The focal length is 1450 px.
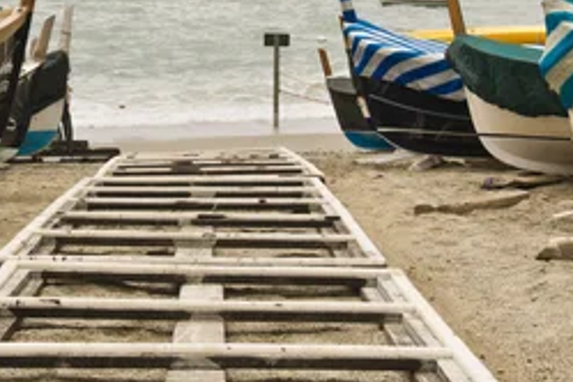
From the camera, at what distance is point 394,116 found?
42.0ft

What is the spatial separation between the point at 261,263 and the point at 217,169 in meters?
4.86

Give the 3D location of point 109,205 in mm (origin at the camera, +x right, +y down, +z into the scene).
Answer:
(-1052, 90, 8568)

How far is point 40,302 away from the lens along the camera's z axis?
17.3 ft

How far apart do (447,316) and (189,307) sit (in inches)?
52.1

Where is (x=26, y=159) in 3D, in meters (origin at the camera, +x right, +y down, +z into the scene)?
(-2.50, -0.29, 13.81)

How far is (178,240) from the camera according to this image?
23.0 feet

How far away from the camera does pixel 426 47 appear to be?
13.1 metres

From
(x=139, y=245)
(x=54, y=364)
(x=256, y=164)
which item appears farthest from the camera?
(x=256, y=164)

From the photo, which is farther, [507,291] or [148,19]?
[148,19]

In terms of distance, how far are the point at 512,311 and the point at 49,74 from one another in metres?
9.35

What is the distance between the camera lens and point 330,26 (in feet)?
114

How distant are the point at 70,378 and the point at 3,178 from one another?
7546 millimetres

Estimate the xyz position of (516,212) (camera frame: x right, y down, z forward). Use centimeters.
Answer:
(147, 14, 943)

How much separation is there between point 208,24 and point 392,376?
29267 millimetres

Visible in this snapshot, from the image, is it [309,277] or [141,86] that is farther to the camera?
[141,86]

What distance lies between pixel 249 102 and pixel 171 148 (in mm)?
5302

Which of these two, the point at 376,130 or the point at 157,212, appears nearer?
the point at 157,212

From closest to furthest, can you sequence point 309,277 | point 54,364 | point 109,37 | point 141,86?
point 54,364, point 309,277, point 141,86, point 109,37

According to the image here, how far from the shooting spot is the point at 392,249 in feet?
26.0

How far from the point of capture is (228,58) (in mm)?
26492

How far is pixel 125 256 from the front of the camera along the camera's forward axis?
271 inches

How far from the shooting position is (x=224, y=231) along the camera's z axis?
24.6 feet
